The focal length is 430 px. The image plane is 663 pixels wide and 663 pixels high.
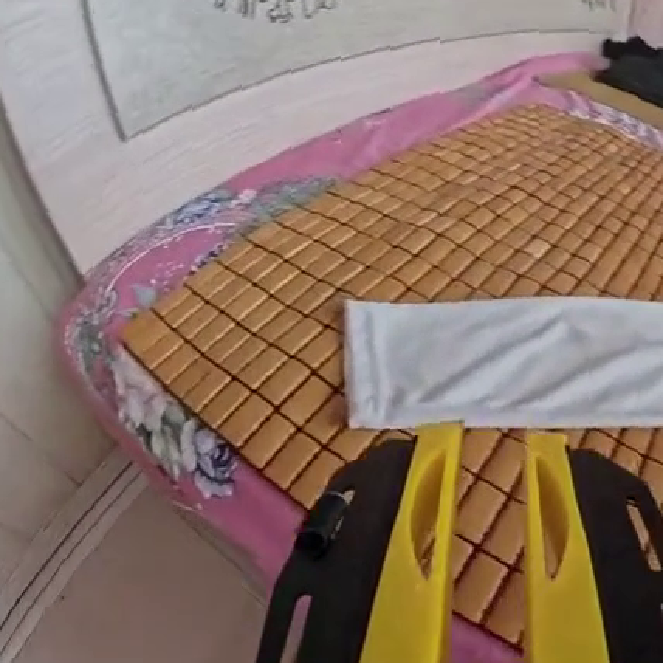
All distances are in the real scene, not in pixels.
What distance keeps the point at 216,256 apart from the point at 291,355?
240mm

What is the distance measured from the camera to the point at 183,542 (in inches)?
42.31

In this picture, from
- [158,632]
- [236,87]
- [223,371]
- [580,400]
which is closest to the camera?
[580,400]

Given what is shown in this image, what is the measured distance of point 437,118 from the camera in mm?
883

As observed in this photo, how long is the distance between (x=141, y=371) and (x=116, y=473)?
86.5 centimetres

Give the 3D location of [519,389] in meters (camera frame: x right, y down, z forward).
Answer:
(0.174, 0.052, 0.380)

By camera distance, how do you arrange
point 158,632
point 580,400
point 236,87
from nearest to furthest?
point 580,400 → point 236,87 → point 158,632

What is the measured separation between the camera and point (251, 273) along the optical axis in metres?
0.558

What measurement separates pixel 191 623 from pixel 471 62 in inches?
61.41

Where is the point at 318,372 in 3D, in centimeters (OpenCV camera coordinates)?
(-1.3, 3.9, 43.1)

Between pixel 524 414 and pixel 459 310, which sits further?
pixel 459 310

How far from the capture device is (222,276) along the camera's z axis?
0.565 meters

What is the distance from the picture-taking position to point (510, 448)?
0.342 metres

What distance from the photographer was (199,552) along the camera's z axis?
105.0 centimetres

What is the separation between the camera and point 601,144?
79.4 centimetres

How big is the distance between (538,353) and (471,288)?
0.121 m

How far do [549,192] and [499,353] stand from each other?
385mm

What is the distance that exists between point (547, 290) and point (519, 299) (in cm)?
4.4

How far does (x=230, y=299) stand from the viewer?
0.530 meters

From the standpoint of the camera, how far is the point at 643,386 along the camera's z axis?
0.353 meters

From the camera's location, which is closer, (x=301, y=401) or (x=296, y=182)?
(x=301, y=401)

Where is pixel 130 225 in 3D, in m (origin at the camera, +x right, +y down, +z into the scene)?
(-0.324, -0.172, 0.684)
